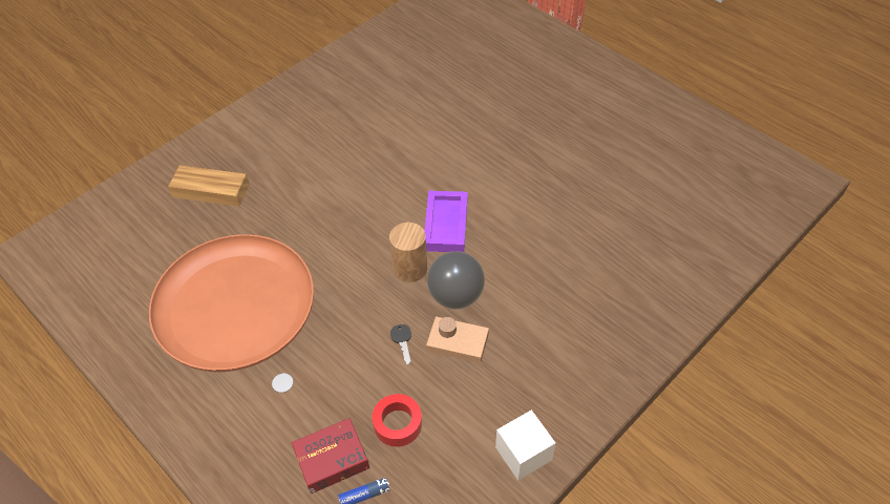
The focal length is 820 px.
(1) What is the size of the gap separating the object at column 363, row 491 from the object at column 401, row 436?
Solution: 0.04 metres.
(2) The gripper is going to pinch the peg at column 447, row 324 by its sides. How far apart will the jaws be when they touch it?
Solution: 0.02 metres.
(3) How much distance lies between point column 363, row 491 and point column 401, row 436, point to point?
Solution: 0.07 metres.
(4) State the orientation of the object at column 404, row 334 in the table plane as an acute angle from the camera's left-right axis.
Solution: 78 degrees.
